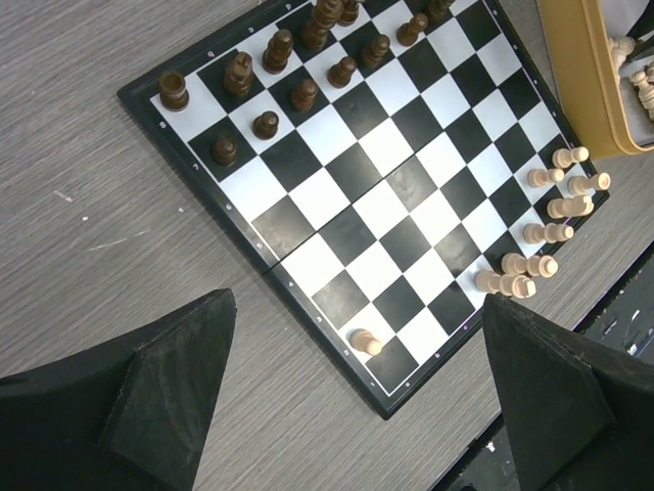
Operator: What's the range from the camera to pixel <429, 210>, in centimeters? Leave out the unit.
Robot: 32.9
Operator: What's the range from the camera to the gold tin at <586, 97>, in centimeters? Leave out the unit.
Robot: 35.2
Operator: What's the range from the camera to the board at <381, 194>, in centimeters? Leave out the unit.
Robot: 31.9
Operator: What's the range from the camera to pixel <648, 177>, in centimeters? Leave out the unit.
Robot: 41.1
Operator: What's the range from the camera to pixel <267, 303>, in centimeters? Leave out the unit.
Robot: 31.5
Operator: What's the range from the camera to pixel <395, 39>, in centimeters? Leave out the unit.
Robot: 32.2
